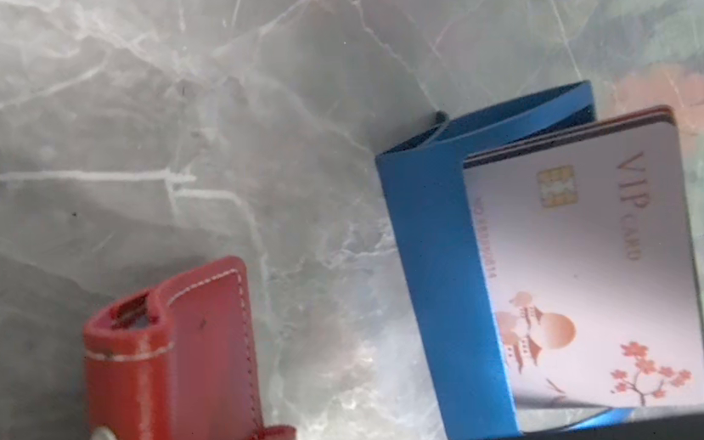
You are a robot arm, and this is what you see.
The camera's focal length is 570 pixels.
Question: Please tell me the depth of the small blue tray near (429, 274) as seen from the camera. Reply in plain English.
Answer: Along the camera's viewing axis, the small blue tray near (429, 274) is 20.6 cm out.

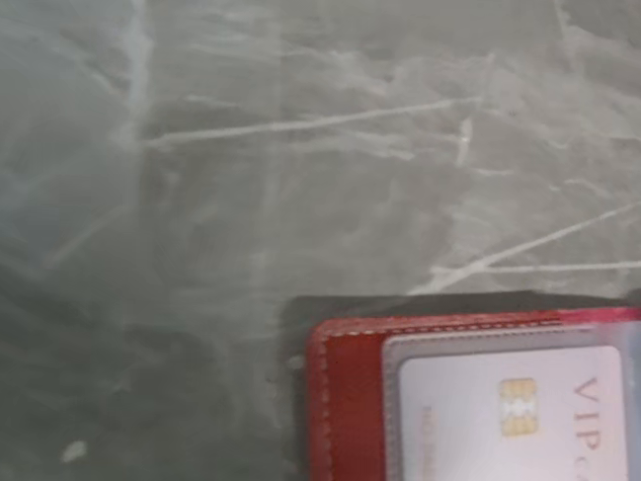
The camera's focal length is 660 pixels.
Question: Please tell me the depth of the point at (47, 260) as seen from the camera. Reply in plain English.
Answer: Along the camera's viewing axis, the point at (47, 260) is 13.6 cm out.

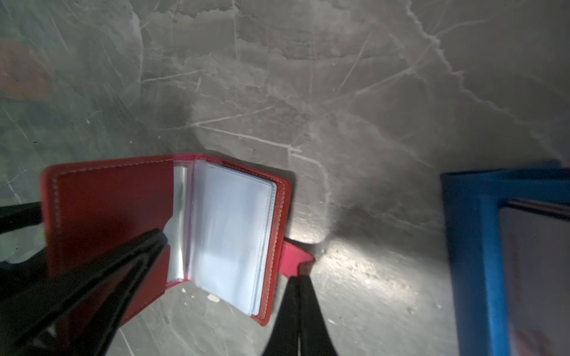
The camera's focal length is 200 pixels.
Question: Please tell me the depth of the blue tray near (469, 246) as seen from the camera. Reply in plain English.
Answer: Along the camera's viewing axis, the blue tray near (469, 246) is 9.0 cm out.

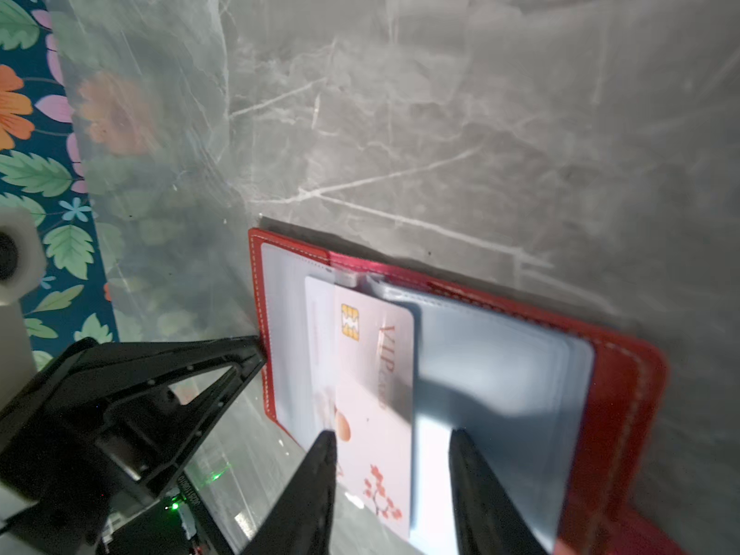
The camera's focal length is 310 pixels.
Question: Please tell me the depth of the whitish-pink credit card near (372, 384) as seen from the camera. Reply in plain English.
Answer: Along the camera's viewing axis, the whitish-pink credit card near (372, 384) is 12.2 cm out.

